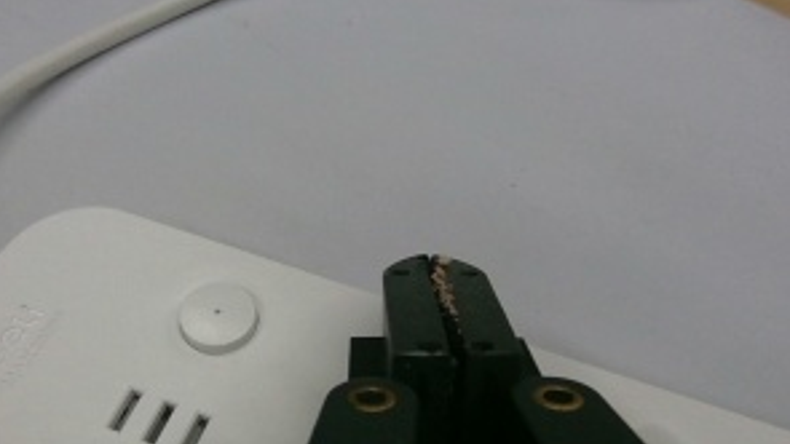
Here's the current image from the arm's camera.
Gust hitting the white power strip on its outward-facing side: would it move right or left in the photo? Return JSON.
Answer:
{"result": "right"}
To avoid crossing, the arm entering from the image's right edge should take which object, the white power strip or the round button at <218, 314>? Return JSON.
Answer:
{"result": "the round button"}
